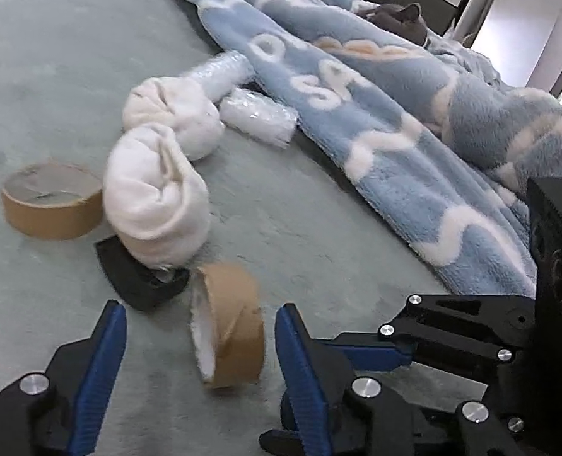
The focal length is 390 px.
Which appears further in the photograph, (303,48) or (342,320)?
(303,48)

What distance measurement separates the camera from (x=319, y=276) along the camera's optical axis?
23.0cm

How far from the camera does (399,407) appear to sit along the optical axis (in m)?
0.08

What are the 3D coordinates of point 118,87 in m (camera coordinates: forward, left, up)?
(0.287, 0.132, 0.118)

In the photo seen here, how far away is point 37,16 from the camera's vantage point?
33.3cm

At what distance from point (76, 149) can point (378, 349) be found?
0.694 ft

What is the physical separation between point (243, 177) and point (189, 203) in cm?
10.9

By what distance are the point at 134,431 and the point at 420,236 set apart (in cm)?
23.0

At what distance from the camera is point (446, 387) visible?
8.36 inches

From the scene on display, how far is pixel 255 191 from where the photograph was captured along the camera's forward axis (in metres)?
0.26

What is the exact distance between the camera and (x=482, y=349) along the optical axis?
0.16m

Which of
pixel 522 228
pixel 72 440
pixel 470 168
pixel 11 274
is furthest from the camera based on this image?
pixel 470 168

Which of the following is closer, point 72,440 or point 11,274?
point 72,440

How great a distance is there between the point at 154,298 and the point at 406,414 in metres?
0.12

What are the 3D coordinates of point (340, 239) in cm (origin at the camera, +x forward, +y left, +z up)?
(26.4, -4.1, -0.8)

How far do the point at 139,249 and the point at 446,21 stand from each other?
207.4 centimetres

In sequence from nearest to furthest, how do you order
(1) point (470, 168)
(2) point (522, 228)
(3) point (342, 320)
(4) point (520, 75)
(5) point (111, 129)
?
(3) point (342, 320) < (5) point (111, 129) < (2) point (522, 228) < (1) point (470, 168) < (4) point (520, 75)

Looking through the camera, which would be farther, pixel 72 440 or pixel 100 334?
pixel 100 334

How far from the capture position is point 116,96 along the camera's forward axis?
0.908 feet

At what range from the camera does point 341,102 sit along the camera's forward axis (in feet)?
1.06

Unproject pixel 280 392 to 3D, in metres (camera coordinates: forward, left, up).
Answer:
(0.169, -0.002, -0.076)

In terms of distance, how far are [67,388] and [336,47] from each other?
0.40 metres

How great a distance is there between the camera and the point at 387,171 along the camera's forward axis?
0.30 meters
